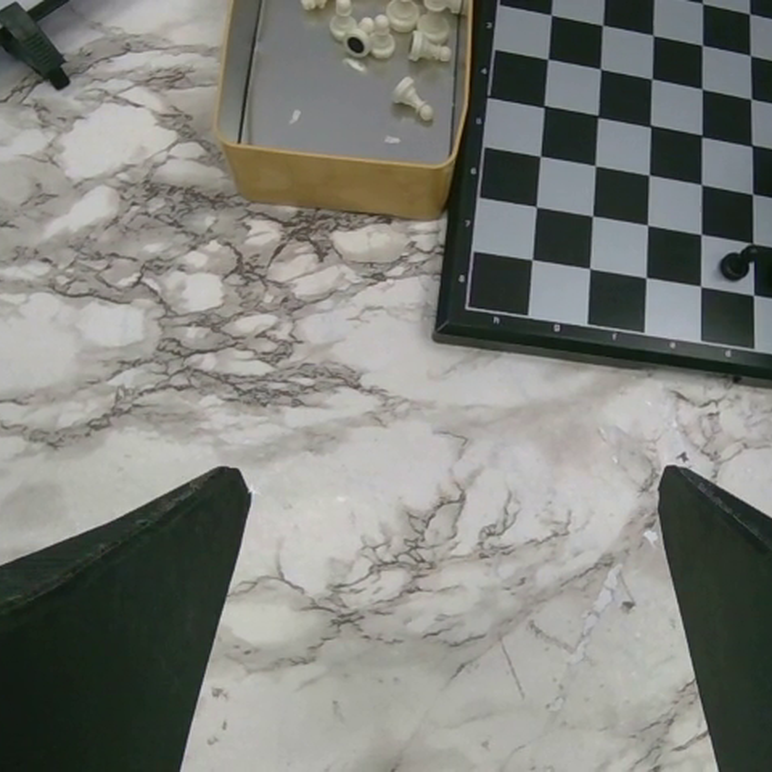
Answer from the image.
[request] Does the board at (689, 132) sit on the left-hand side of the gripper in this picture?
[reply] Nope.
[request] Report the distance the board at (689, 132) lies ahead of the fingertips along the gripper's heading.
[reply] ~29.5 centimeters.
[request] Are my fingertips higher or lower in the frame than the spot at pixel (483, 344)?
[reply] Lower.
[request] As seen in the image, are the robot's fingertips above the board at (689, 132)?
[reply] Nope.
